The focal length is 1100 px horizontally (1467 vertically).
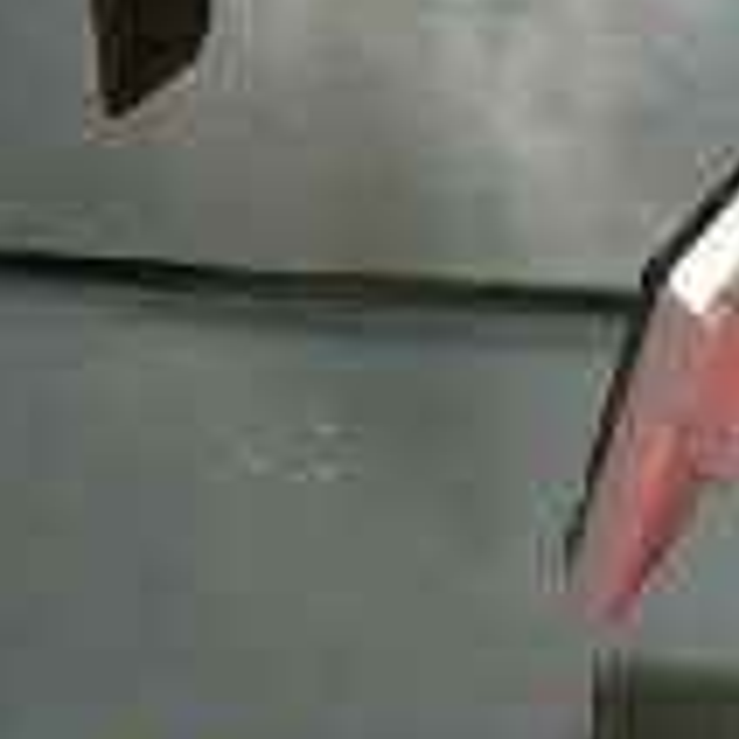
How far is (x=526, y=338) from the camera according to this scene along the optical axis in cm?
36.1

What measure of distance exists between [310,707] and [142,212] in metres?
0.14

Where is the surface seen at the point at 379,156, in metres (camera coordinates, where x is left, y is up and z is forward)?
(-0.003, 0.051, 0.359)

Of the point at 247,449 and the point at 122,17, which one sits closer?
the point at 122,17

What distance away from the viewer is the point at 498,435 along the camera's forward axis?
0.34m

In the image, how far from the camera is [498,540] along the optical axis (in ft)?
1.05

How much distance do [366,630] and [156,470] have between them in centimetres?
7.6

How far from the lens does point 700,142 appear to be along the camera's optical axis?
357 mm

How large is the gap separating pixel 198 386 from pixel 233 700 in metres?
0.09

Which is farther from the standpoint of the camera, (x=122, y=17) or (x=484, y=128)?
(x=484, y=128)

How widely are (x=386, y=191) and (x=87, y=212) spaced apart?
0.325 feet

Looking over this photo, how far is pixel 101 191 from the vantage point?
0.36 metres

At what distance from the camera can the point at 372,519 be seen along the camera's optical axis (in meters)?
0.32

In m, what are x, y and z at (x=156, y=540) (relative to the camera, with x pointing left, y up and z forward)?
(0.063, -0.038, 0.316)

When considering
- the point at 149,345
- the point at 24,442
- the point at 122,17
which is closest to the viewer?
the point at 122,17

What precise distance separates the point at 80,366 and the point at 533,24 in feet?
0.54

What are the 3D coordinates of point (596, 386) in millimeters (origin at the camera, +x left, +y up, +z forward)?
(-71, -5, 351)

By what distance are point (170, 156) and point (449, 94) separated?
0.300ft

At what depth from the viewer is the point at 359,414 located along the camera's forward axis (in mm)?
342

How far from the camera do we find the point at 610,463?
0.438 feet

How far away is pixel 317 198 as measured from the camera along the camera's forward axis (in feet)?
1.18

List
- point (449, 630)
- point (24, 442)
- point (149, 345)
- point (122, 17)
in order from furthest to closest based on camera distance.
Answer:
1. point (149, 345)
2. point (24, 442)
3. point (449, 630)
4. point (122, 17)

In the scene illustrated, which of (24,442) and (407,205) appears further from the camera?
(407,205)
